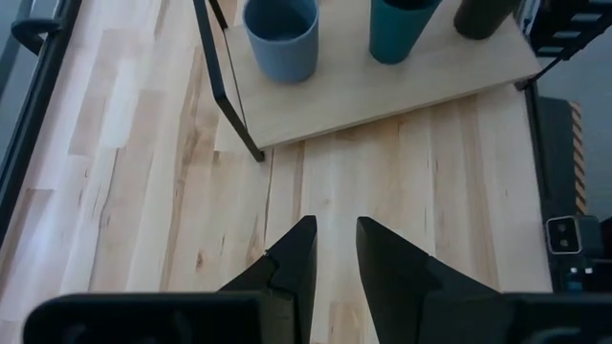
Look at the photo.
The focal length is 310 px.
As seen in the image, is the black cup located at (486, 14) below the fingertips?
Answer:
No.
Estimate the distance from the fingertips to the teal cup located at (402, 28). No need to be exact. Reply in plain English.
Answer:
I estimate 13 inches.
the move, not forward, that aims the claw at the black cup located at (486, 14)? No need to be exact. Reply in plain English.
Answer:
About 8 inches right and 5 inches up.
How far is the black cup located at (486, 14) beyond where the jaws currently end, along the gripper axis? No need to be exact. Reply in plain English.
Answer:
About 13 inches along the axis.
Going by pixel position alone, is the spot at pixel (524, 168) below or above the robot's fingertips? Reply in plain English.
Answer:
The spot at pixel (524, 168) appears above the robot's fingertips in the shot.
